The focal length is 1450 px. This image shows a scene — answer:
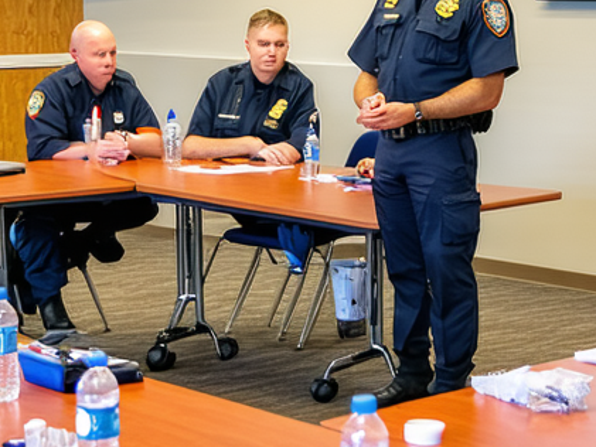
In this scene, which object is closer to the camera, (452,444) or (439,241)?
(452,444)

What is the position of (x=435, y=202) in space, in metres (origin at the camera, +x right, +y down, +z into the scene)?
(0.48, -0.07, 5.06)

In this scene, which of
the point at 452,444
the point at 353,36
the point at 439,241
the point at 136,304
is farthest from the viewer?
the point at 353,36

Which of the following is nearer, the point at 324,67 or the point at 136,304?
the point at 136,304

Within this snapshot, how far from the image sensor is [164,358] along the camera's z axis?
5846 millimetres

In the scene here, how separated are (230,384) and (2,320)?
2.92m

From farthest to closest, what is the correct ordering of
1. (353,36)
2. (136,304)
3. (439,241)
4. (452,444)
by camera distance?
1. (353,36)
2. (136,304)
3. (439,241)
4. (452,444)

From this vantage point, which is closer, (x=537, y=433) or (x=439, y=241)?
(x=537, y=433)

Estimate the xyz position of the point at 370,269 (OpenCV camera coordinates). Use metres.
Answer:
(0.27, 0.17, 5.40)

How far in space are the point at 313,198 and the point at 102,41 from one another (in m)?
1.58

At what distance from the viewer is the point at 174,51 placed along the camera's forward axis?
32.3 ft

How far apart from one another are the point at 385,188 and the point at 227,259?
11.0 feet

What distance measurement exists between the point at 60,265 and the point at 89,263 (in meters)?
2.22

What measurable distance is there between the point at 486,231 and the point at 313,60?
160 centimetres

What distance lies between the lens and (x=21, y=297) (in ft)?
20.8

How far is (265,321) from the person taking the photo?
6774mm

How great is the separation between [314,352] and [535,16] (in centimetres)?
247

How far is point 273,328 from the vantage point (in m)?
6.60

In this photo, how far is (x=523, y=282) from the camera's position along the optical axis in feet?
25.8

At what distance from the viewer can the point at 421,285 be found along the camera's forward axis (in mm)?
5240

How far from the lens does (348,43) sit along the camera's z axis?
28.0 ft

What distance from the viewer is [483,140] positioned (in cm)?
807

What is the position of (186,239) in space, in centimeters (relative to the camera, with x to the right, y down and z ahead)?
(-47, 7, 610)
